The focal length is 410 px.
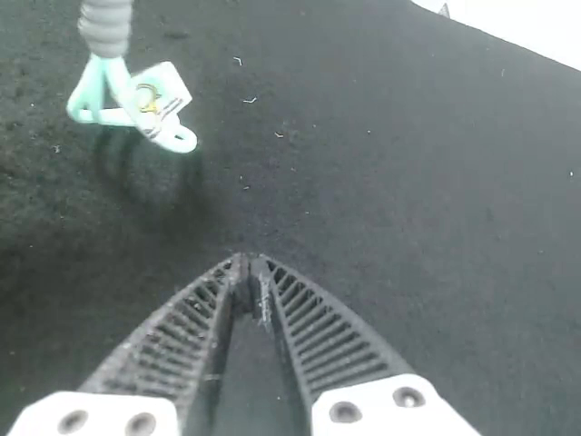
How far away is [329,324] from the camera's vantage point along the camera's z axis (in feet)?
0.335

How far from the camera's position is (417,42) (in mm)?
351

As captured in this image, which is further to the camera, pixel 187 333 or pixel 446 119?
pixel 446 119

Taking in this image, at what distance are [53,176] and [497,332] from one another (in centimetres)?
23.7

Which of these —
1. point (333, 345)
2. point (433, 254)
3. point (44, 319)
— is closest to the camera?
point (333, 345)

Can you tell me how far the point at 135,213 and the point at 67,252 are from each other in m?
0.034

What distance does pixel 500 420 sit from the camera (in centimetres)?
19.5

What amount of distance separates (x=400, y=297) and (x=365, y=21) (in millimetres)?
244

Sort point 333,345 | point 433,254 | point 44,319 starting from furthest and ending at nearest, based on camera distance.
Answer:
point 433,254
point 44,319
point 333,345

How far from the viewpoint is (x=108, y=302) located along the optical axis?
0.572 ft

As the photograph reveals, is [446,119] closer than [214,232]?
No

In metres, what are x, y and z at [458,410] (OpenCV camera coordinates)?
(0.080, 0.092, 0.191)

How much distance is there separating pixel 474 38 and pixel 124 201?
13.48 inches

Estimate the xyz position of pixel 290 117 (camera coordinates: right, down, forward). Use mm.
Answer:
(4, -60, 263)

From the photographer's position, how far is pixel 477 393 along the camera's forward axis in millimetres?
199

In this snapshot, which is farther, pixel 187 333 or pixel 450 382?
pixel 450 382

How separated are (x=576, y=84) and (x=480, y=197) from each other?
0.707ft

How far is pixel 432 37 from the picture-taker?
0.360 m

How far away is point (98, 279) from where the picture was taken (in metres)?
0.178

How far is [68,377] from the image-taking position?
6.17 inches

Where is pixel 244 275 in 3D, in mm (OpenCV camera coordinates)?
(-13, 20, 127)

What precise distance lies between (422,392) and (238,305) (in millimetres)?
59

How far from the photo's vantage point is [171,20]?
0.925 feet
